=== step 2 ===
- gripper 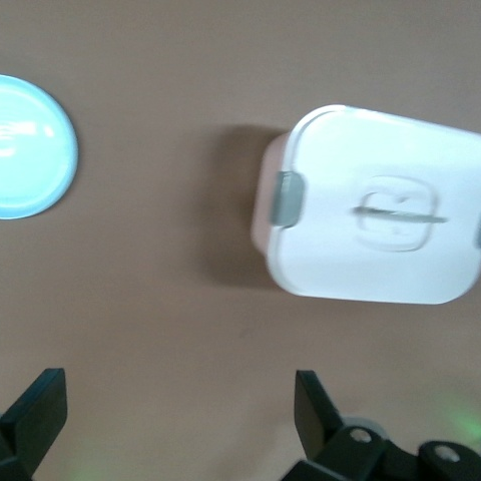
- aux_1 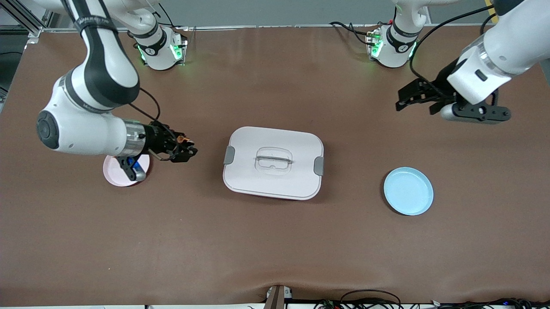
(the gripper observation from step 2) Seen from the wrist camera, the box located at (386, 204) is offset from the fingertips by 24.3 cm right.
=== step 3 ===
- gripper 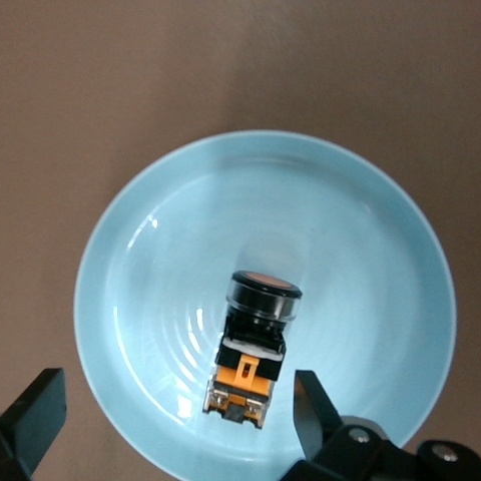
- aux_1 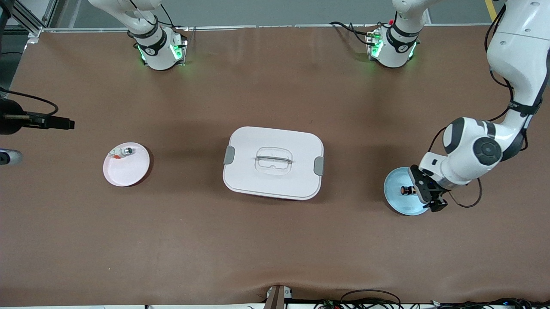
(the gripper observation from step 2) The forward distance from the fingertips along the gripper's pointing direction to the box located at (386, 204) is 34.1 cm.
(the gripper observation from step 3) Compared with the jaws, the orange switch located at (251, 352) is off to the right.
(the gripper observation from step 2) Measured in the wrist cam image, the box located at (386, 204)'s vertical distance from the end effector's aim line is 8.4 cm up.
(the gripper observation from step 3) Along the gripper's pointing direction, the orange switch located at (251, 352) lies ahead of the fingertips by 0.9 cm.
